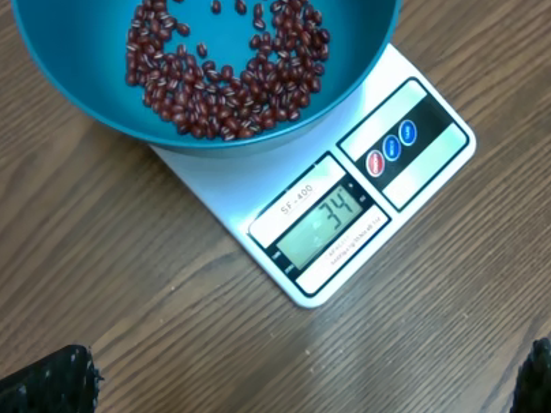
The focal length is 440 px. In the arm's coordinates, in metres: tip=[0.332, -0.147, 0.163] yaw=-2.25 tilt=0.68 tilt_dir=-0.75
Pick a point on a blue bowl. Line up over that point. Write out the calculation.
Blue bowl: pixel (75, 3)
Where the gripper would land: (294, 335)
Gap right in the picture ≈ -0.112 m
Gap up in the picture ≈ 0.161 m
Picture right, in the arm's axes = (cos(yaw), sin(yaw)) = (cos(-2.25), sin(-2.25)) = (-0.628, -0.778)
Picture up, in the arm's axes = (-sin(yaw), cos(yaw)) = (0.778, -0.628)
Move = gap right × picture right + gap up × picture up = -0.112 × (-0.628, -0.778) + 0.161 × (0.778, -0.628) = (0.196, -0.014) m
New position = tip + move = (0.332, -0.147) + (0.196, -0.014) = (0.528, -0.161) m
Distance to move = √(0.196² + (-0.014)²) = 0.196 m
Lined up to begin with (within 0.02 m)? 0.196 ≥ 0.02, so no
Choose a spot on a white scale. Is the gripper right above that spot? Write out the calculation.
White scale: pixel (313, 199)
Where the gripper would land: (294, 335)
Gap right in the picture ≈ 0.009 m
Gap up in the picture ≈ 0.078 m
Picture right, in the arm's axes = (cos(yaw), sin(yaw)) = (cos(-2.25), sin(-2.25)) = (-0.628, -0.778)
Picture up, in the arm's axes = (-sin(yaw), cos(yaw)) = (0.778, -0.628)
Move = gap right × picture right + gap up × picture up = 0.009 × (-0.628, -0.778) + 0.078 × (0.778, -0.628) = (0.055, -0.056) m
New position = tip + move = (0.332, -0.147) + (0.055, -0.056) = (0.387, -0.203) m
Distance to move = √(0.055² + (-0.056)²) = 0.078 m
Lined up (within 0.02 m)? 0.078 ≥ 0.02, so no
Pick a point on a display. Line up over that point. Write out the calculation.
Display: pixel (336, 211)
Where the gripper would land: (294, 335)
Gap right in the picture ≈ 0.022 m
Gap up in the picture ≈ 0.071 m
Picture right, in the arm's axes = (cos(yaw), sin(yaw)) = (cos(-2.25), sin(-2.25)) = (-0.628, -0.778)
Picture up, in the arm's axes = (-sin(yaw), cos(yaw)) = (0.778, -0.628)
Move = gap right × picture right + gap up × picture up = 0.022 × (-0.628, -0.778) + 0.071 × (0.778, -0.628) = (0.041, -0.062) m
New position = tip + move = (0.332, -0.147) + (0.041, -0.062) = (0.373, -0.209) m
Distance to move = √(0.041² + (-0.062)²) = 0.074 m
Lined up to begin with (within 0.02 m)? 0.074 ≥ 0.02, so no
